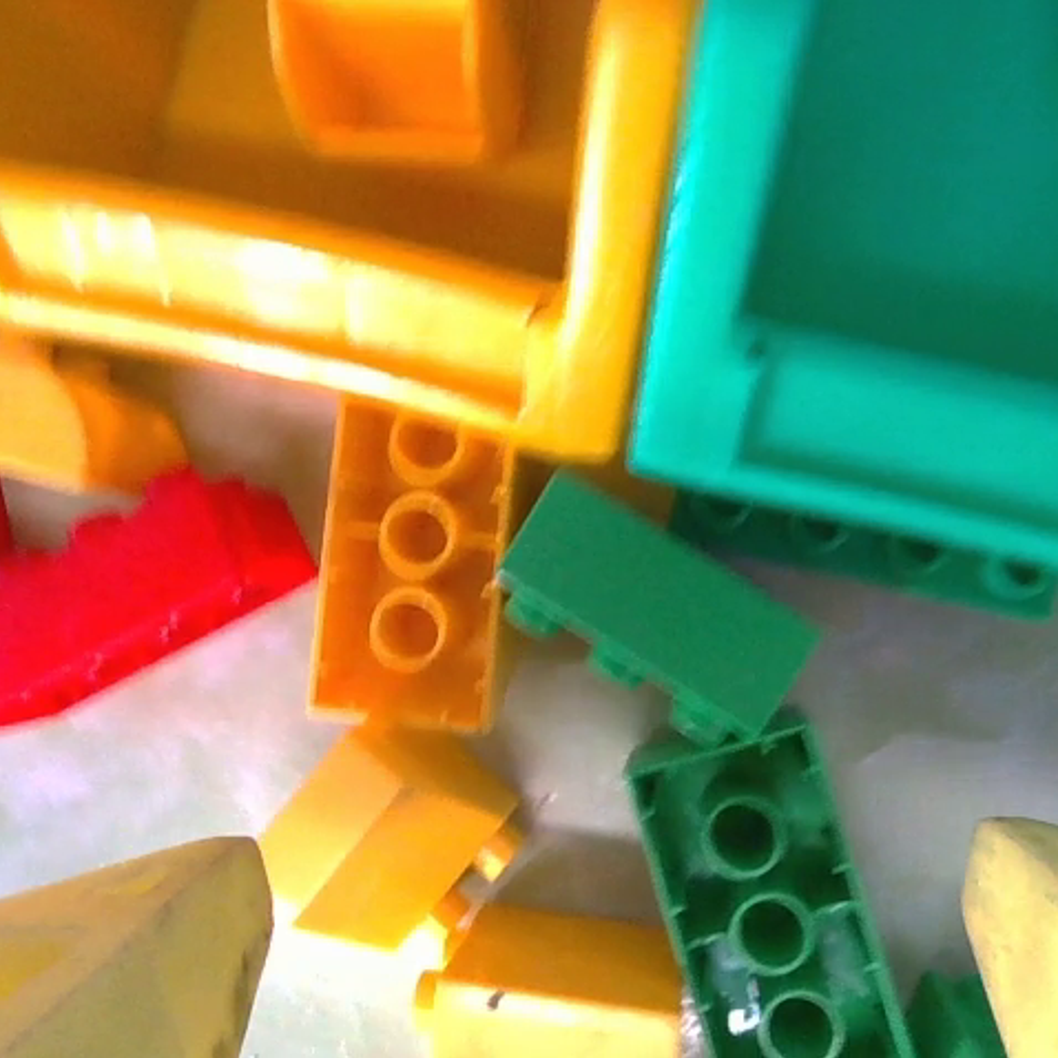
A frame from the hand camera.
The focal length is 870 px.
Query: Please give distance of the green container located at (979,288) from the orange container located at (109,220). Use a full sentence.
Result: Going straight from the green container located at (979,288) to the orange container located at (109,220) covers 146 mm.
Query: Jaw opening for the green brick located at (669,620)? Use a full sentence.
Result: To fit around the green brick located at (669,620), the fingers should spread 24 mm.
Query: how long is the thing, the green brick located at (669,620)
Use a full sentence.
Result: Tip to tip, the green brick located at (669,620) measures about 48 mm.
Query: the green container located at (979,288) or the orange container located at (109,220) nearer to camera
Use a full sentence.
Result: Checking the green container located at (979,288) against the orange container located at (109,220), the one with less depth is the orange container.
